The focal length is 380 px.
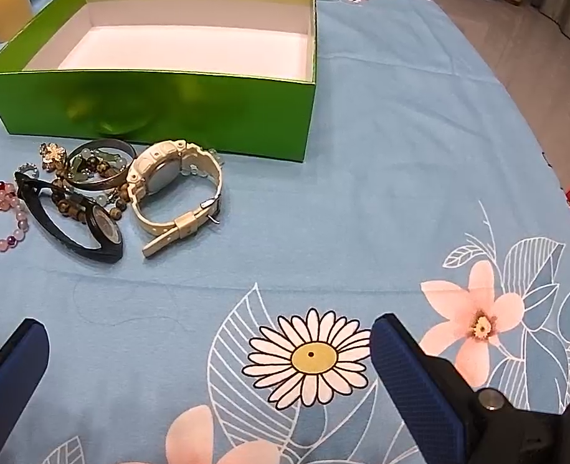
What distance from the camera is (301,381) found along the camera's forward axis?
0.207 m

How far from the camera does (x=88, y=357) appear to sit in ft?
0.643

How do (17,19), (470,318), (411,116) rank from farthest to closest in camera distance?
(17,19) → (411,116) → (470,318)

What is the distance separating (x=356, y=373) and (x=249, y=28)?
373mm

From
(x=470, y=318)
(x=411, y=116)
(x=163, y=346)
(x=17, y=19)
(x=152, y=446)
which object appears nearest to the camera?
(x=152, y=446)

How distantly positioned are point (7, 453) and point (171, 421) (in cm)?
10.6

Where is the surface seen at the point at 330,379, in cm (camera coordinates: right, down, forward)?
(2.9, 8.4, 20.9)

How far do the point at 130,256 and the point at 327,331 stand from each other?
13.4 cm

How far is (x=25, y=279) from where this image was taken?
0.215 meters

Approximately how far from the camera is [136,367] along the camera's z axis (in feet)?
0.650

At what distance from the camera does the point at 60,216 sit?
0.804ft

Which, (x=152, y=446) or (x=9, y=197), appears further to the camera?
(x=9, y=197)

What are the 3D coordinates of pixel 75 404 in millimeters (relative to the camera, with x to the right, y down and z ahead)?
(-115, 102, 180)

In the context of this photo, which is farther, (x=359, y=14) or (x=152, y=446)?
(x=359, y=14)

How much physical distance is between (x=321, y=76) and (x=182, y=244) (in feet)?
0.737

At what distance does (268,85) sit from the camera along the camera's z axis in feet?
0.770

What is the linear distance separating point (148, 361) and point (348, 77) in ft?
1.035

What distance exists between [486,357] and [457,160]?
0.567 ft

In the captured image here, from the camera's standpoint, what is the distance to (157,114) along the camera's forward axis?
0.261 m

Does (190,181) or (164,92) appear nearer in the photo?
(164,92)

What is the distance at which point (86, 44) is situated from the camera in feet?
1.203

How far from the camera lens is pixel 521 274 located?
260mm

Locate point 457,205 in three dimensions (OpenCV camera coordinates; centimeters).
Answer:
(14.1, -1.9, 28.9)
